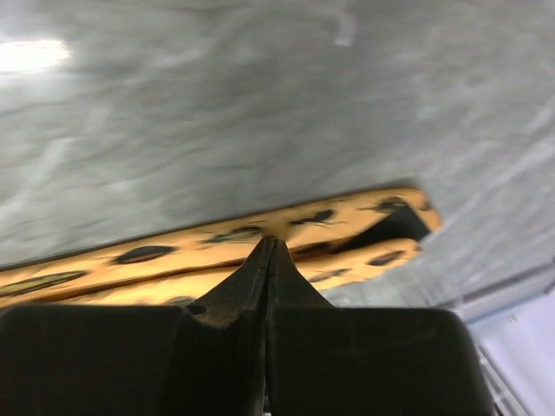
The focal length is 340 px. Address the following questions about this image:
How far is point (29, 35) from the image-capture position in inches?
2.86

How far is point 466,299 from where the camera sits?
35.5 centimetres

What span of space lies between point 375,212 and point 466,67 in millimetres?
69

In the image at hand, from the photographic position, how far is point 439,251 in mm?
232

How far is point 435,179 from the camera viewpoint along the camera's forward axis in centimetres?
16.6

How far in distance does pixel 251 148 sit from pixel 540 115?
13.8 centimetres

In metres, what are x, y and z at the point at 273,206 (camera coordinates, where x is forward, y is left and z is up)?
(0.141, 0.004, 0.000)

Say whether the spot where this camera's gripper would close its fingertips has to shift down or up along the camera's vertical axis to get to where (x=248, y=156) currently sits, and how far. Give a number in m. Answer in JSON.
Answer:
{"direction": "up", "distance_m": 0.035}

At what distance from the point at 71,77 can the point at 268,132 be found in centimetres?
5.6

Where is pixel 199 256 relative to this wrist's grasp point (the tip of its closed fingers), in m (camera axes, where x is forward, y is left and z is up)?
(-0.007, 0.030, -0.003)

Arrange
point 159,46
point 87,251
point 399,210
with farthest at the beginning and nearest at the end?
point 399,210, point 87,251, point 159,46

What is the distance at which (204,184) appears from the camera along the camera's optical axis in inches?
4.70

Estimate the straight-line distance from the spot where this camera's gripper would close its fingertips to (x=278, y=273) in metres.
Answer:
0.05

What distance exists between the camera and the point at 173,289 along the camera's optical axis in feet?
0.50

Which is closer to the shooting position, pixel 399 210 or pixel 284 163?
pixel 284 163

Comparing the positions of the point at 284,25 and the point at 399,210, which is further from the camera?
the point at 399,210

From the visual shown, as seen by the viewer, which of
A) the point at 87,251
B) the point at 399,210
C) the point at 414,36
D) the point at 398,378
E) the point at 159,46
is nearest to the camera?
the point at 398,378

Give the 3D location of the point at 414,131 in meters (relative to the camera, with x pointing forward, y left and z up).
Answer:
(0.135, -0.052, 0.030)

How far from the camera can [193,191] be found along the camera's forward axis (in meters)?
0.12

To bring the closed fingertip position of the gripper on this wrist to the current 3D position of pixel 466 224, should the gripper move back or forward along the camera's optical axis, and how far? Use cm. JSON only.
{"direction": "forward", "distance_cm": 6.6}

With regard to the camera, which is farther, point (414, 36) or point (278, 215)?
point (278, 215)

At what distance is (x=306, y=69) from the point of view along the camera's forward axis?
0.329 feet

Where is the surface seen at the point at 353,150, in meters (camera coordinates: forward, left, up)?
(0.132, -0.027, 0.022)

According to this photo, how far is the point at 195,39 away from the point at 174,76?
1.1 centimetres

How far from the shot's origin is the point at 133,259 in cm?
13.1

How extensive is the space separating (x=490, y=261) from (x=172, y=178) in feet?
0.92

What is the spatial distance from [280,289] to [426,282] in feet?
0.72
